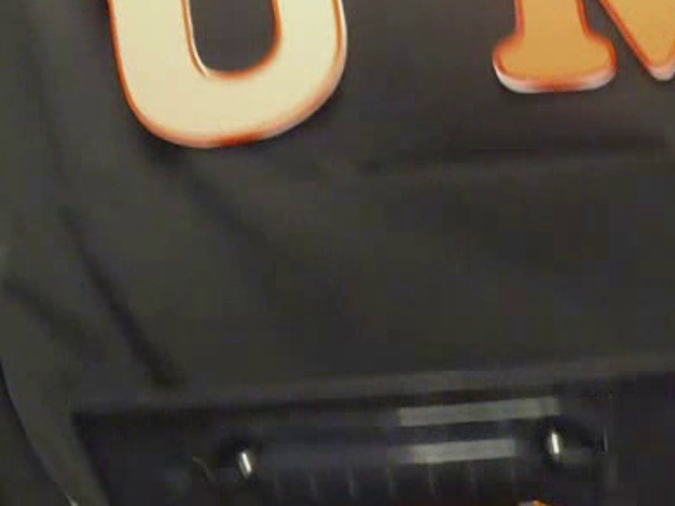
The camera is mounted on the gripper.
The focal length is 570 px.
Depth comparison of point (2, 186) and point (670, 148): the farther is point (2, 186).
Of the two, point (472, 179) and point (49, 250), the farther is point (49, 250).
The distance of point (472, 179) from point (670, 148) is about 21.0 centimeters.
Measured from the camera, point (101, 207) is 68.1 centimeters away.
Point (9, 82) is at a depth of 63.5 centimeters.
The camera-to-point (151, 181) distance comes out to 65.3 centimeters.
